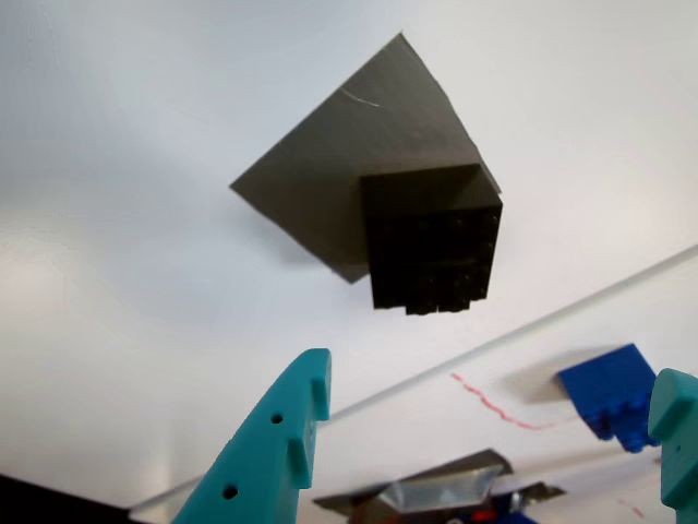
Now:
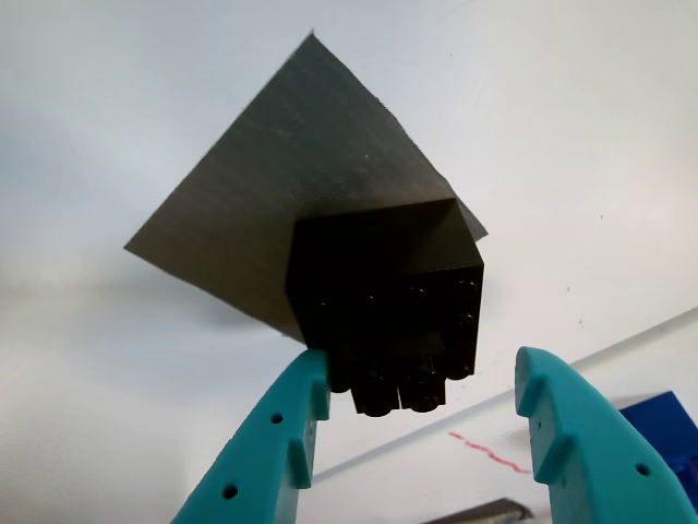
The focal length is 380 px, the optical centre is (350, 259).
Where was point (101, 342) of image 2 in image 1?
[186, 270]
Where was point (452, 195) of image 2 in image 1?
[478, 161]
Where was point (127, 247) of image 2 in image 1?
[231, 186]
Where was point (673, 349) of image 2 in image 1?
[635, 303]
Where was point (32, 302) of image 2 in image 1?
[140, 231]
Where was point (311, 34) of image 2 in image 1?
[400, 33]
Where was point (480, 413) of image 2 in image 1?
[478, 356]
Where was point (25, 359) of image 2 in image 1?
[116, 285]
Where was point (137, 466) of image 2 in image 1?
[179, 400]
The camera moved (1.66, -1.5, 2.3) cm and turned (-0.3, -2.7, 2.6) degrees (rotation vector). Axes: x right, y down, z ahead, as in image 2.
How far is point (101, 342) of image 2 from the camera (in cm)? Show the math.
Match in image 1: (186, 270)
Lens distortion: small
Without the rotation = (186, 270) rotated by (0.3, 2.7, -2.6) degrees = (207, 275)
Parallax in x = 207 - 101 = 106 px
Pixels from centre = 207 - 350 = -143 px
Depth = (focal length * move right - pixels from centre * move ahead) / parallax = (380 * 1.66 - (-143) * 2.3) / 106 = (630.8 - (-328.9)) / 106 = 959.7 / 106 = 9.1 cm
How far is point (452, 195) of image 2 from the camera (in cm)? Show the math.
Match in image 1: (478, 161)
Lens distortion: small
Without the rotation = (478, 161) rotated by (0.3, 2.7, -2.6) degrees = (494, 151)
Parallax in y = 151 - 195 = -44 px
Pixels from centre = 151 - 259 = -108 px
Depth = (focal length * move down - pixels from centre * move ahead) / parallax = (380 * (-1.5) - (-108) * 2.3) / (-44) = (-570 - (-248.4)) / (-44) = -321.6 / (-44) = 7.3 cm
